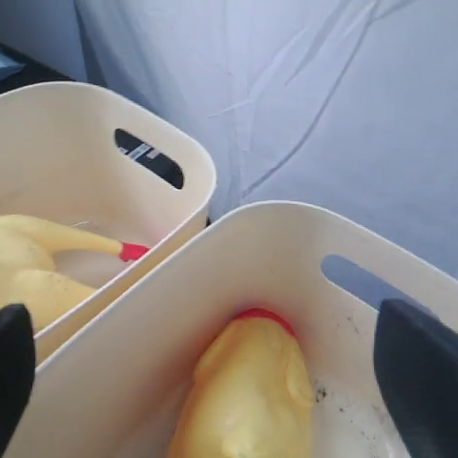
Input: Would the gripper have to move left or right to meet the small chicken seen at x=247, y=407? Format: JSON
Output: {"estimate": "right"}
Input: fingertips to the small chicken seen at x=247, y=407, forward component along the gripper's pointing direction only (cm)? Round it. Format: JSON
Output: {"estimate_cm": 9}
